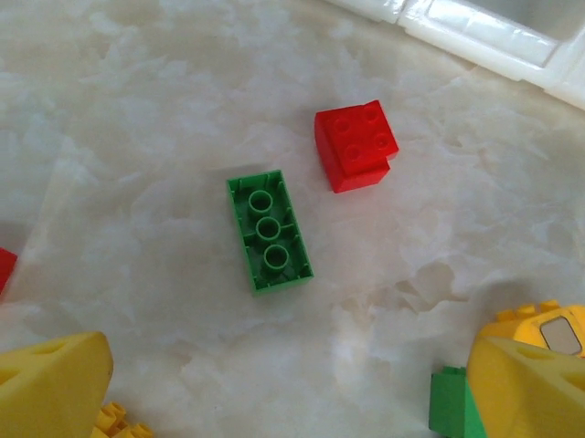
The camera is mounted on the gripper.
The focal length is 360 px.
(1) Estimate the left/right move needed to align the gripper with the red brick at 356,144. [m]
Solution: right by 0.037
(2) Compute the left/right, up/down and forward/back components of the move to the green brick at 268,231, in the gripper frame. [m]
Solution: left by 0.012 / down by 0.020 / forward by 0.108
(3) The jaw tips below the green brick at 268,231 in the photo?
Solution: yes
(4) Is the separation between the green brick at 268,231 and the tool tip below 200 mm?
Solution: yes
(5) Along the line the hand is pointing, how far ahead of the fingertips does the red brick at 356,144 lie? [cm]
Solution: 12.6
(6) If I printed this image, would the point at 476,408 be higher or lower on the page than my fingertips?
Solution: lower
